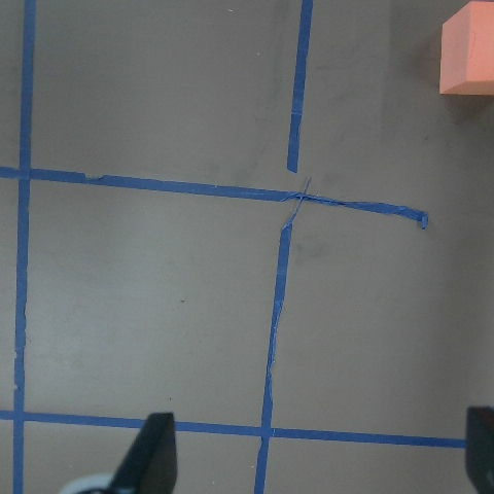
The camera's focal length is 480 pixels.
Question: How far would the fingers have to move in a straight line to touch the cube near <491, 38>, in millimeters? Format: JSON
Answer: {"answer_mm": 354}

